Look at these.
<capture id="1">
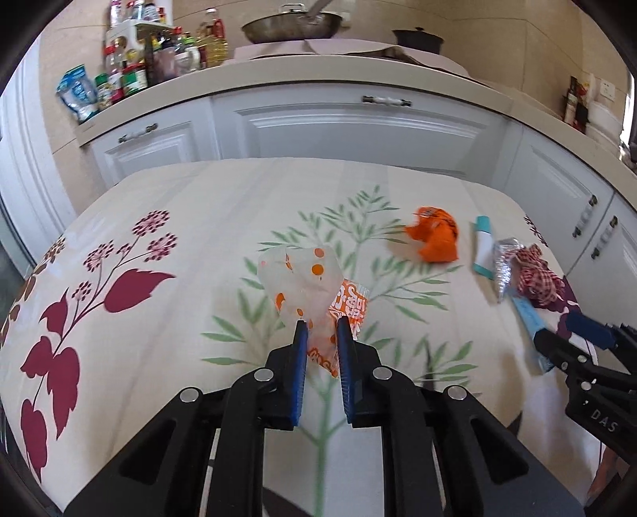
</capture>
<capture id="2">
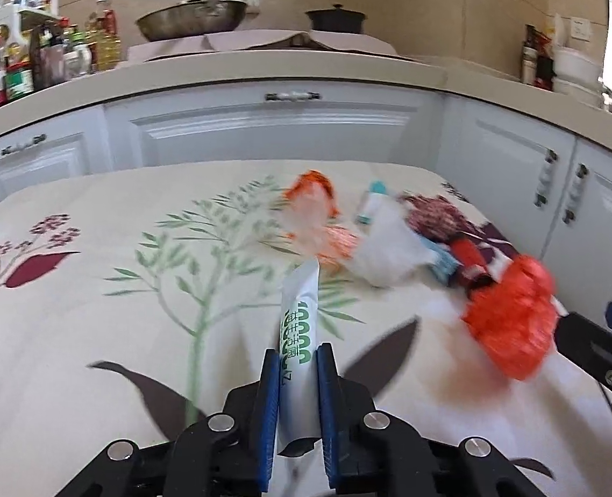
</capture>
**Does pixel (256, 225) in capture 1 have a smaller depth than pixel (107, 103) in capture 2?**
yep

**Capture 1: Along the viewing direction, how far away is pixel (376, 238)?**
about 21.5 cm

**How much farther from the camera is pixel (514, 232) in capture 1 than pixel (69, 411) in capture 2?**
11.0 cm

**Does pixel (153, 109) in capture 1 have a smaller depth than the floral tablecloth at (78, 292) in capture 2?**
nope

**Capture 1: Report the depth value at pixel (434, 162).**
about 57.7 cm

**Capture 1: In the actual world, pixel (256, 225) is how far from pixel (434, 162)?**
about 56.9 cm

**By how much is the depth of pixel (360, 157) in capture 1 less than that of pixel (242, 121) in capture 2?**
9.3 cm

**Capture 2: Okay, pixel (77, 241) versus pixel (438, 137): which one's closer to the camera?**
pixel (77, 241)

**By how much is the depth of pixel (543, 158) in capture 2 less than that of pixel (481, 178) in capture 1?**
10.9 cm

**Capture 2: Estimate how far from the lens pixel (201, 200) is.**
about 34.2 cm

